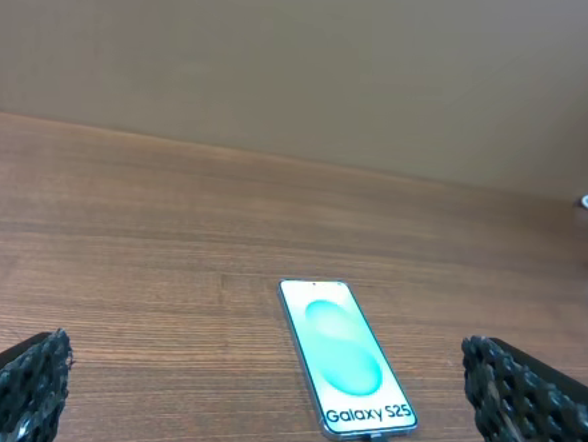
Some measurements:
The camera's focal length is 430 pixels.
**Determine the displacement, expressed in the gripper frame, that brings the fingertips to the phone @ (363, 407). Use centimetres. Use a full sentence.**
Relative to the gripper's fingertips, the phone is positioned 6.1cm right, 18.1cm down and 13.2cm forward.

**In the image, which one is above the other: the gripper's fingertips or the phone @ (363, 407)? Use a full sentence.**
In the image, the gripper's fingertips are above the phone @ (363, 407).

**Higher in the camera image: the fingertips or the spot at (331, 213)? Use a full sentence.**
The spot at (331, 213) is higher in the camera image.

